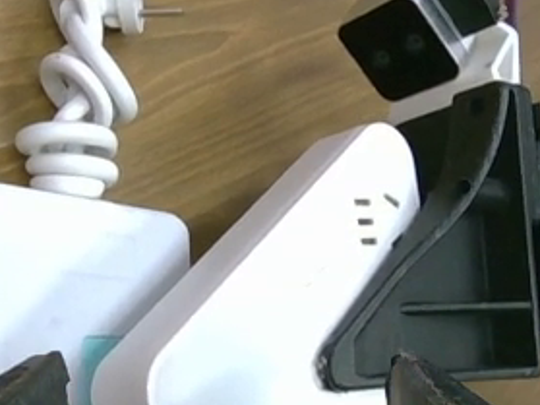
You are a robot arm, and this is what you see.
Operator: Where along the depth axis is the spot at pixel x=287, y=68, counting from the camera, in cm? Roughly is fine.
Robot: 38
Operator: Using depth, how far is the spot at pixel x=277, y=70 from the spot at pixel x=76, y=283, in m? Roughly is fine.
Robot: 0.18
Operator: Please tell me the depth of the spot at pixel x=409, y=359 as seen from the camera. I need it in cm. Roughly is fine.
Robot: 14
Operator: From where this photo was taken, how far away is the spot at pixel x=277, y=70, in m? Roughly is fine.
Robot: 0.37
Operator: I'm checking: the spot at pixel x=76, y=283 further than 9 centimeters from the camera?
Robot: yes
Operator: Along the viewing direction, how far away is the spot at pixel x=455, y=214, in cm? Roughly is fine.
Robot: 24
